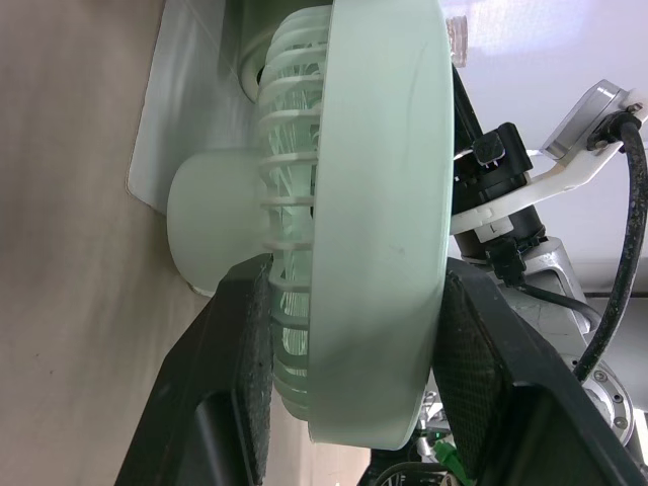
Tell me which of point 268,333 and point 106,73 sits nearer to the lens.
point 268,333

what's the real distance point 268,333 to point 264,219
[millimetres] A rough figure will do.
42

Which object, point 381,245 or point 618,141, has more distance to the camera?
point 618,141

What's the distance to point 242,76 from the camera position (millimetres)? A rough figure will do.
188

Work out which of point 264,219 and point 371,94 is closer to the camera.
point 371,94

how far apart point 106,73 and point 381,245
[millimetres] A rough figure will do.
98

